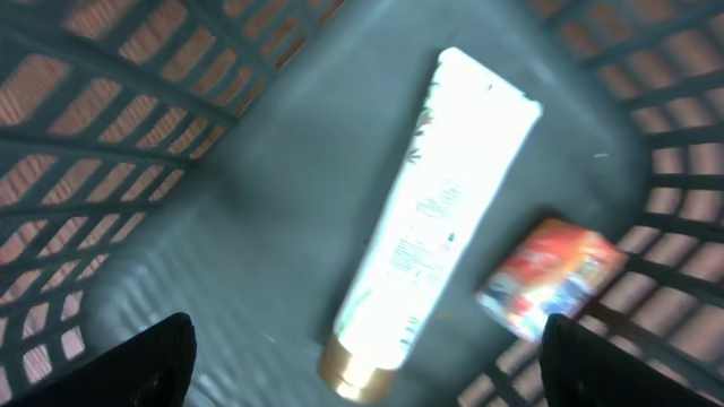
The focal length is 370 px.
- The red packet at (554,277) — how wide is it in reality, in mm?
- Roughly 49 millimetres.
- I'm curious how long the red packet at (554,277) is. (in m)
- Roughly 0.07 metres.
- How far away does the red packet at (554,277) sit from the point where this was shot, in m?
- Roughly 0.20 metres.
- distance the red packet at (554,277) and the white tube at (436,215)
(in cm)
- Roughly 7 centimetres.
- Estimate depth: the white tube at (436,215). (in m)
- Roughly 0.21 metres.
